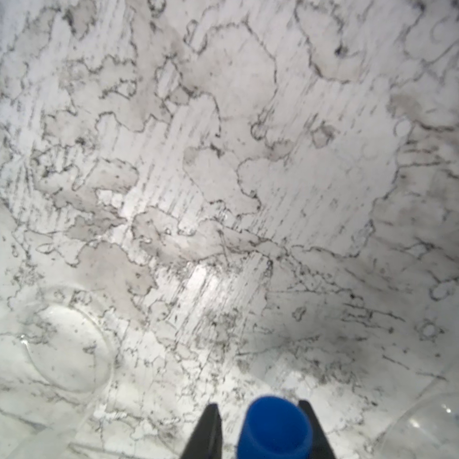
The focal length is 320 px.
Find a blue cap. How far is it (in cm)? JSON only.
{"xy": [275, 423], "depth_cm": 7.2}
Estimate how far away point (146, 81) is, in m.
0.093
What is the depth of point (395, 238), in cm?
9.4
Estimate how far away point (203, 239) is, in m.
0.104
